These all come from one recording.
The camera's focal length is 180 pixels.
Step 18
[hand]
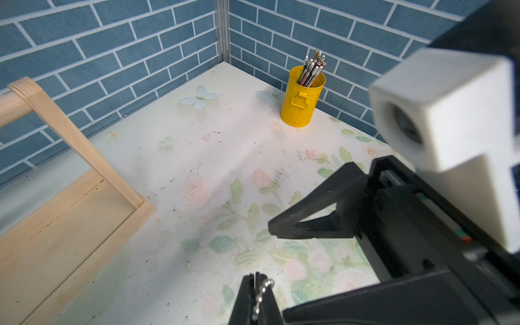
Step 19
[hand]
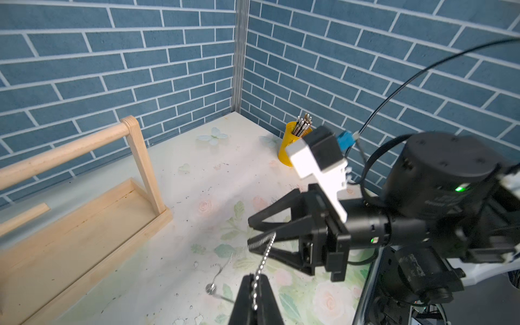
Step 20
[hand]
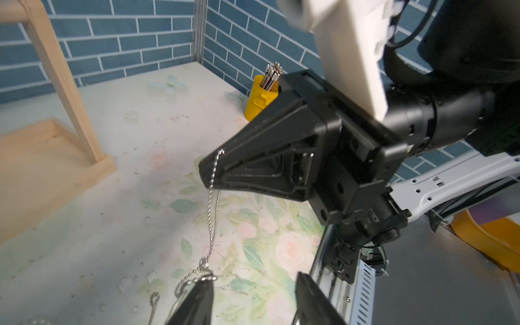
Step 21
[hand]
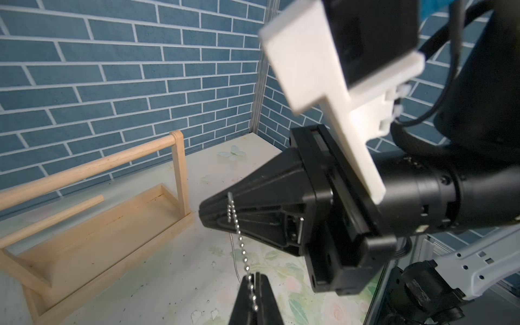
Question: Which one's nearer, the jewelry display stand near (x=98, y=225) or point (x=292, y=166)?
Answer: point (x=292, y=166)

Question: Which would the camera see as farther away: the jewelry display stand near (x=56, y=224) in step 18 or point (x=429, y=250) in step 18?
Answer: the jewelry display stand near (x=56, y=224) in step 18

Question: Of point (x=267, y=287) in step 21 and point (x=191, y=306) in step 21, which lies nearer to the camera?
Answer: point (x=267, y=287) in step 21

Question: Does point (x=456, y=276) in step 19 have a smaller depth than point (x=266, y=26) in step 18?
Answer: yes

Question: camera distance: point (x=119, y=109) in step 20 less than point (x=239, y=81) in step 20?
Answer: yes

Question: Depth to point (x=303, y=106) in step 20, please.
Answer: roughly 109mm

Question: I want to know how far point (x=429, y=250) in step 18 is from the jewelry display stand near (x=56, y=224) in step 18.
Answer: roughly 521mm

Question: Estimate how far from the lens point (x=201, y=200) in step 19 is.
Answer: roughly 495mm

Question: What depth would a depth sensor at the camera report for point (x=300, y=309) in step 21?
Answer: roughly 386mm

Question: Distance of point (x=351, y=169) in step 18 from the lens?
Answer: roughly 134mm

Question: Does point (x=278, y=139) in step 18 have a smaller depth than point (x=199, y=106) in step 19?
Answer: yes

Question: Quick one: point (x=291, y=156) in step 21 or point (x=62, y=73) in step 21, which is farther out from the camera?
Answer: point (x=62, y=73) in step 21

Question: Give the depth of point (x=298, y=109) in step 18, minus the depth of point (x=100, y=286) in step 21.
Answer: 125mm

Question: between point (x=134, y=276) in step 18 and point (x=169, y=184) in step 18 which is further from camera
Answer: point (x=169, y=184) in step 18

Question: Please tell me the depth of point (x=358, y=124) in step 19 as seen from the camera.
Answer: roughly 581mm

